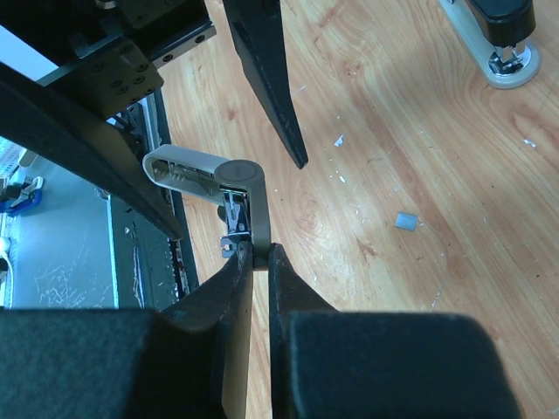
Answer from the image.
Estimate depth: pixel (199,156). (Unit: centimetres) Pixel (199,156) sits about 19.3cm away.
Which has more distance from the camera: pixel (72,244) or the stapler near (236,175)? My answer is pixel (72,244).
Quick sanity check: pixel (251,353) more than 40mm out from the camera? Yes.
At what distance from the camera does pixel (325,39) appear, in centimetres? Pixel (325,39) sits about 39.7cm away.
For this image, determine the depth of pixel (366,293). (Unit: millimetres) That's 294mm.
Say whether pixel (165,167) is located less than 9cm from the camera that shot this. No.
